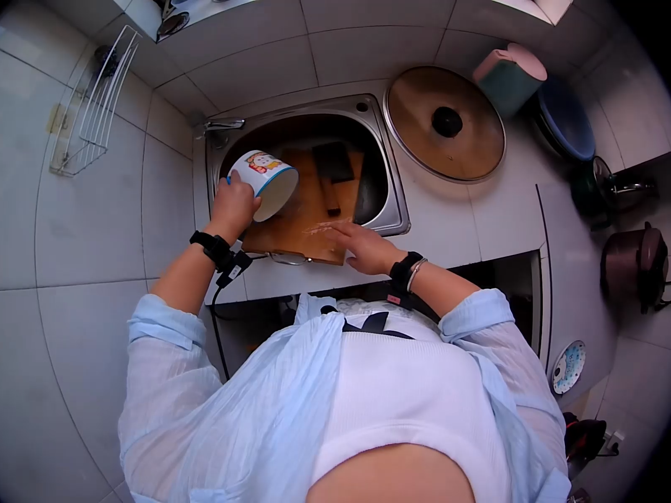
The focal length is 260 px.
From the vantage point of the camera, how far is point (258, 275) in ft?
1.971

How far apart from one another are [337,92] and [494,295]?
2.025 feet

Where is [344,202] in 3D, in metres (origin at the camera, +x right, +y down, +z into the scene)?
(0.024, -0.120, 0.620)

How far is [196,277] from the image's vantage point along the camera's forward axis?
1.095ft

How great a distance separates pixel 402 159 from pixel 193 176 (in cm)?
56.0

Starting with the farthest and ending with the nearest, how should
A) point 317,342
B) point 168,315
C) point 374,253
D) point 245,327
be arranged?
point 245,327
point 374,253
point 168,315
point 317,342

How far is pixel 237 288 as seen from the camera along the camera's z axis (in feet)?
1.991

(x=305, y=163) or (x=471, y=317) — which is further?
(x=305, y=163)

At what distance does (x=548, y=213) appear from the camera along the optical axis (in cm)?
54.7

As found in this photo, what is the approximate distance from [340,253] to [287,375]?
14.35 inches

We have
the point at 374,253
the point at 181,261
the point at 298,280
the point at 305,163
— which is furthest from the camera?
the point at 305,163

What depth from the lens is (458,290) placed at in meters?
0.340

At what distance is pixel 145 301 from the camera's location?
26.4cm

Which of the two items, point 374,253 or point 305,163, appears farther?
point 305,163

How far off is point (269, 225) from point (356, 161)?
295 millimetres

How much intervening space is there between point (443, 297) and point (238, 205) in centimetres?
34.6

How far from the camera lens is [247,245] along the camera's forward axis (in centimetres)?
58.7

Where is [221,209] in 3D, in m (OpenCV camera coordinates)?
(-0.185, -0.070, 0.388)

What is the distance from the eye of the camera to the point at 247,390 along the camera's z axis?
0.193 m

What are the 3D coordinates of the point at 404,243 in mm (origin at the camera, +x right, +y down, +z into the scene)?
(163, -19, 593)

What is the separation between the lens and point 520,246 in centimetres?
57.7

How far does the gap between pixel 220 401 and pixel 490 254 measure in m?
0.652

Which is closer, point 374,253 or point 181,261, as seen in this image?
point 181,261
